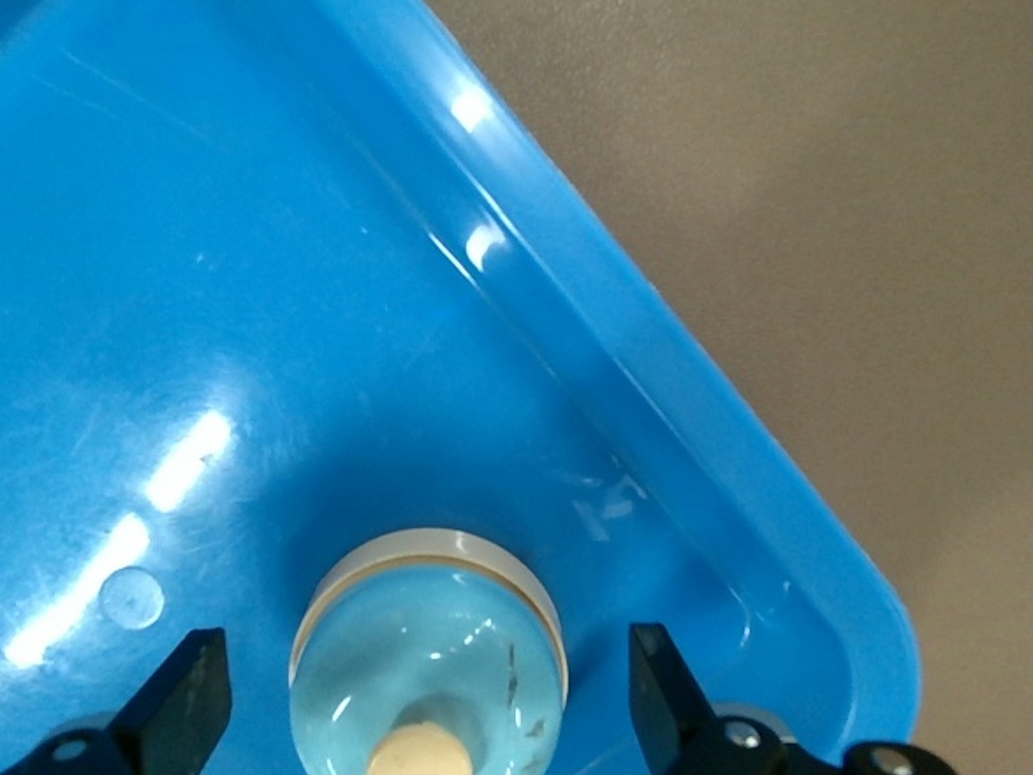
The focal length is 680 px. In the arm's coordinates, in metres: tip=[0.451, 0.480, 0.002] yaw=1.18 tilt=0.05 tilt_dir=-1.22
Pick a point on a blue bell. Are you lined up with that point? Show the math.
Blue bell: pixel (428, 666)
Spot straight below the gripper: (428, 638)
Gap right in the image ≈ 0.002 m
Gap up in the image ≈ 0.008 m (measured in the arm's xy plane; from this camera angle, the point appears below the landing spot)
Image right, in the arm's axes = (cos(yaw), sin(yaw)) = (cos(1.18), sin(1.18)) = (0.381, 0.925)
Image up, in the arm's axes = (-sin(yaw), cos(yaw)) = (-0.925, 0.381)
Move = gap right × image right + gap up × image up = 0.002 × (0.381, 0.925) + 0.008 × (-0.925, 0.381) = (-0.007, 0.005) m
New position = tip + move = (0.451, 0.480) + (-0.007, 0.005) = (0.444, 0.485) m
Distance to move = √((-0.007)² + 0.005²) = 0.009 m
Lined up (within 0.02 m)? 0.009 < 0.02, so yes
